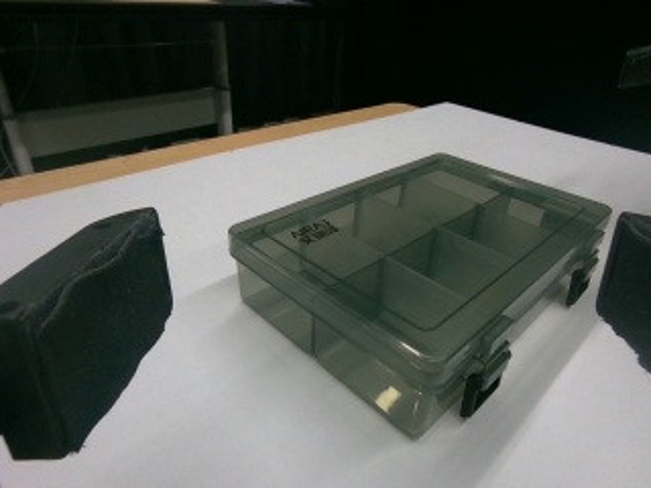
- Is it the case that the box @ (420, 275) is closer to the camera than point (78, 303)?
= No.
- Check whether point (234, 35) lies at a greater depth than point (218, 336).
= Yes.
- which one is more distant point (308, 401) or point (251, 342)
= point (251, 342)
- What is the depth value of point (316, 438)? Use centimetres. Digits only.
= 18.2
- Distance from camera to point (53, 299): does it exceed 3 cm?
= Yes.
